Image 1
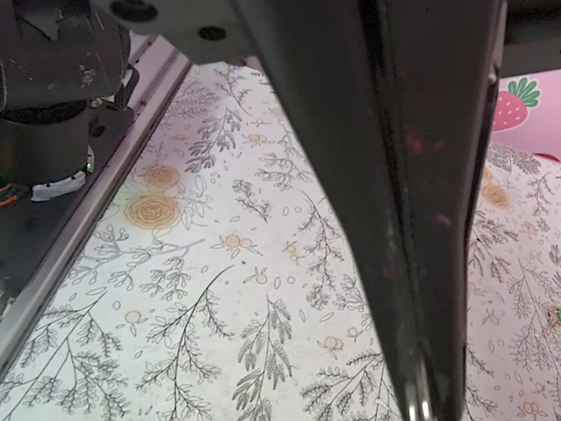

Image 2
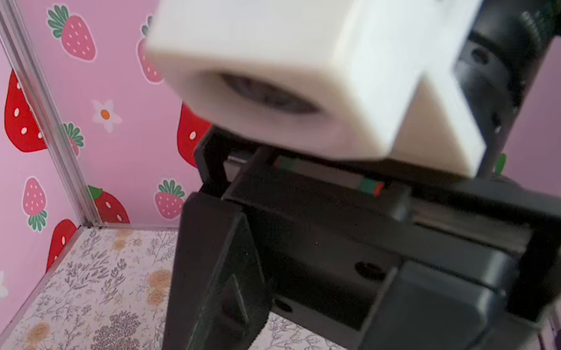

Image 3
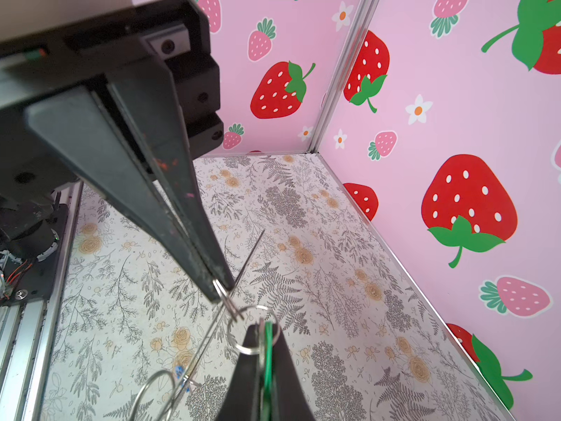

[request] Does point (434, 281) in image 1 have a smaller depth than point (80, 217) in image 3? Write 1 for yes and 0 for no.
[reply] 1
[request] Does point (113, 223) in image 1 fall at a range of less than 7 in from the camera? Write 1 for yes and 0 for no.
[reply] 0
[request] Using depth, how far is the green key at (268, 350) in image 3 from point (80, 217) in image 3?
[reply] 23.1 in.
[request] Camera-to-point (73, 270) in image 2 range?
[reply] 28.0 in.
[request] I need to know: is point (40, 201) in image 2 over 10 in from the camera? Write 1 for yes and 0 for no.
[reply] 1
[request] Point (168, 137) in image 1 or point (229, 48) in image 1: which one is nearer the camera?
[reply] Point (229, 48) in image 1.
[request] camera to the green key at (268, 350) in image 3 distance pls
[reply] 3.1 in.
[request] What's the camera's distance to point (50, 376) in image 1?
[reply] 14.6 in.
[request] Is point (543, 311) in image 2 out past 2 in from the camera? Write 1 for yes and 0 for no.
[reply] 1
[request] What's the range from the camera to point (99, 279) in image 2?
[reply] 27.1 in.
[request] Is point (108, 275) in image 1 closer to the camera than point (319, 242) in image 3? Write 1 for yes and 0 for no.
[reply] 1
